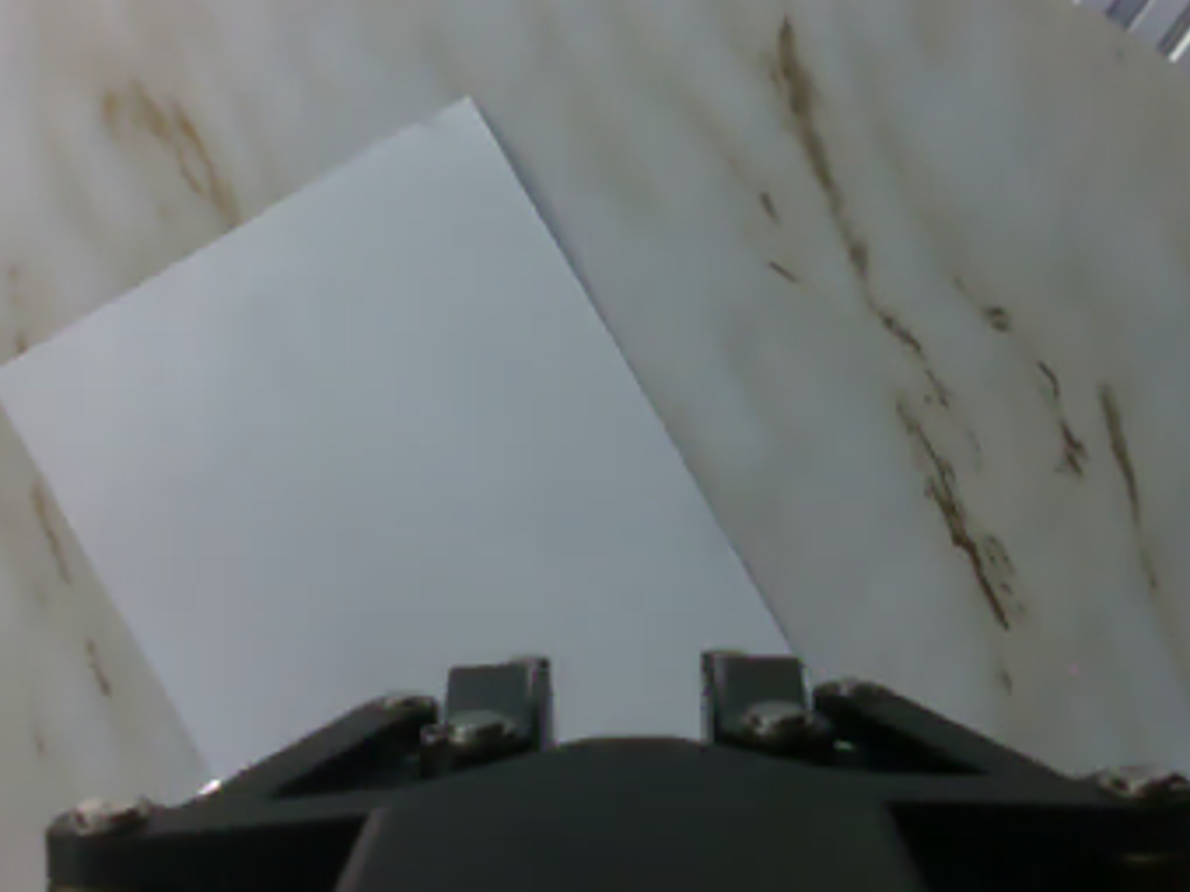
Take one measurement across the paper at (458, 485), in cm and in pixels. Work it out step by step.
True size ≈ 20.7 cm
Endpoints: (152, 661), (635, 384)
Size in the image = √((635 - 152)² + (661 - 384)²) = 557 px
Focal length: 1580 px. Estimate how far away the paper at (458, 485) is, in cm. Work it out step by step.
Distance = focal length × true size / size in the image = 1580 × 20.7 / 557 = 58.7 cm
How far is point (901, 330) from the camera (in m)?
0.558
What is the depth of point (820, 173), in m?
0.560
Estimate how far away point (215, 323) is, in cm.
58.0
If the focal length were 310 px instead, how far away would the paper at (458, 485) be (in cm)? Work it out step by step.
Distance = focal length × true size / size in the image = 310 × 20.7 / 557 = 11.5 cm
